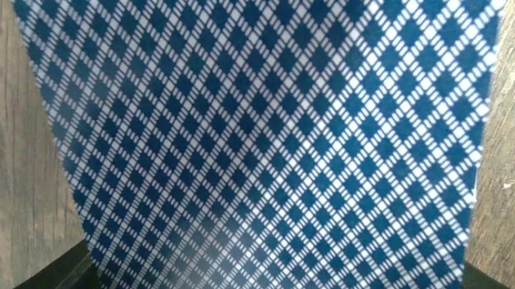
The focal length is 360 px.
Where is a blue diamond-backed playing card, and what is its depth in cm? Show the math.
Location: (262, 68)
Edge pixels: (43, 99), (487, 97)
Size in pixels = √((487 − 43)² + (99 − 97)²) = 444 px
Actual size ≈ 6.2 cm
Depth = focal length × actual size ÷ size in pixels = 360 × 6.2 ÷ 444 = 5.0 cm
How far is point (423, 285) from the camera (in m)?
0.054
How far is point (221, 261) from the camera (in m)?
0.060
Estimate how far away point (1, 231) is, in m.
0.132
